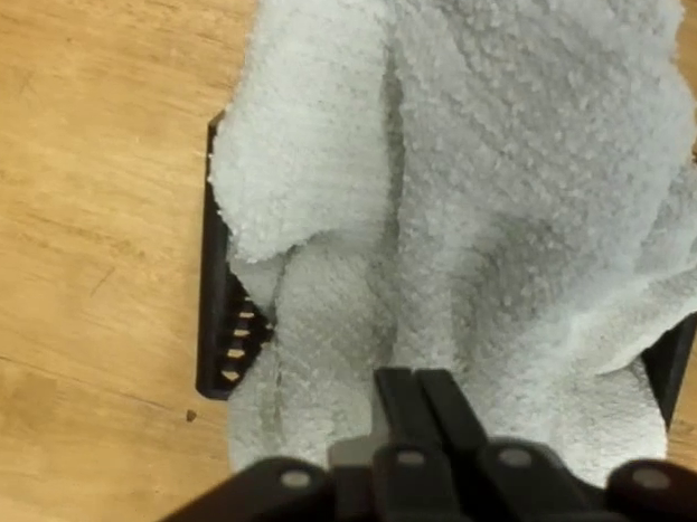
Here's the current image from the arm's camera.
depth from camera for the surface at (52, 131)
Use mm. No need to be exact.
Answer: 343 millimetres
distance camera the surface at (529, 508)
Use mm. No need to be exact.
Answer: 114 millimetres
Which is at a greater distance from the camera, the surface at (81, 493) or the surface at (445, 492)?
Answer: the surface at (81, 493)
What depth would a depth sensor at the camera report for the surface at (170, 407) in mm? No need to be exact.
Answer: 380 millimetres
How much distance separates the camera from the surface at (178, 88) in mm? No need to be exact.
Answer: 339 millimetres
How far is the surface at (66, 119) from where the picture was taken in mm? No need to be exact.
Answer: 341 millimetres
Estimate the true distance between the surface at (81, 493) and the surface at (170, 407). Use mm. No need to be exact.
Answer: 69 millimetres
